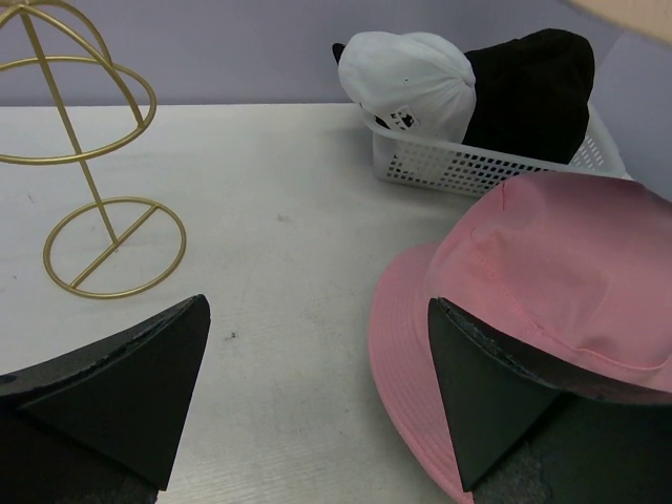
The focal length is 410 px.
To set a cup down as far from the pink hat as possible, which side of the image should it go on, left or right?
Left.

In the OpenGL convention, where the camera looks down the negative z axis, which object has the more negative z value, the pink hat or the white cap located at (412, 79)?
The white cap.

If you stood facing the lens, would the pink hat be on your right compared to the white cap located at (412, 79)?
No.

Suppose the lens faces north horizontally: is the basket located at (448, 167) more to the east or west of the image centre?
East.

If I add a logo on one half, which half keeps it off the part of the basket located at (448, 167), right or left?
Left.

